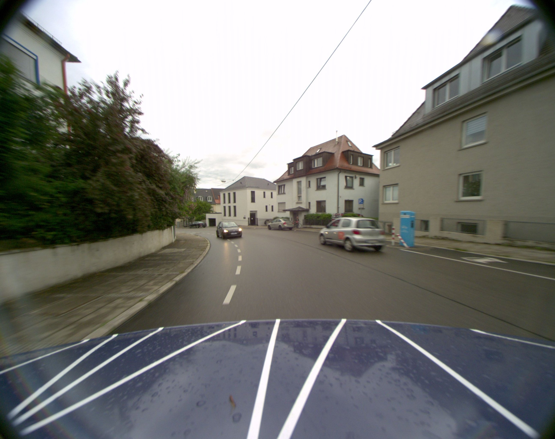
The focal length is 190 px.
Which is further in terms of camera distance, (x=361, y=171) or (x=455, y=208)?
(x=361, y=171)

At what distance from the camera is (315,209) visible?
26839mm

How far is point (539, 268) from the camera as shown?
609 cm

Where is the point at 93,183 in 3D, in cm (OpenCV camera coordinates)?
(-432, -89, 456)

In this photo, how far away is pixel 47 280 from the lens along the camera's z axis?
4.34 m

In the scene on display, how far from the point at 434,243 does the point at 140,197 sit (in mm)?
13979

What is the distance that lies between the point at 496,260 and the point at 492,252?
4.19ft

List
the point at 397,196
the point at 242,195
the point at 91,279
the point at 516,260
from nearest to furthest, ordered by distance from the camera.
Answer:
the point at 91,279
the point at 516,260
the point at 397,196
the point at 242,195

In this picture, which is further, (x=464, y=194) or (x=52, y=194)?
(x=464, y=194)

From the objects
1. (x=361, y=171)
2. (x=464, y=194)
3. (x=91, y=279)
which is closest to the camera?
(x=91, y=279)

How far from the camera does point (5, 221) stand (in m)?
3.86

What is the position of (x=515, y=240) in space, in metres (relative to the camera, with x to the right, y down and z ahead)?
(10.52, 0.81, 8.64)

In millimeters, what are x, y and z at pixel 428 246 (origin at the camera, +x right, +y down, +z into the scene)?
(7987, 1305, 10357)

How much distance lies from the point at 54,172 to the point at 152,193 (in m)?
2.41

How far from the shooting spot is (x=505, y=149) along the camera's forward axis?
947 centimetres

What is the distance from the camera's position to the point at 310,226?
85.6ft

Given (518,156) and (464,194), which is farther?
(464,194)

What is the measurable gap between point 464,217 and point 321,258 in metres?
9.96

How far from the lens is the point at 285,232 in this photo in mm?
21208

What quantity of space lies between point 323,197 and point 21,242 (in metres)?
24.3

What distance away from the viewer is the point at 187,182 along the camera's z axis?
9.91 m

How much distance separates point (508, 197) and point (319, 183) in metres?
18.0

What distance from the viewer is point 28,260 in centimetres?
398
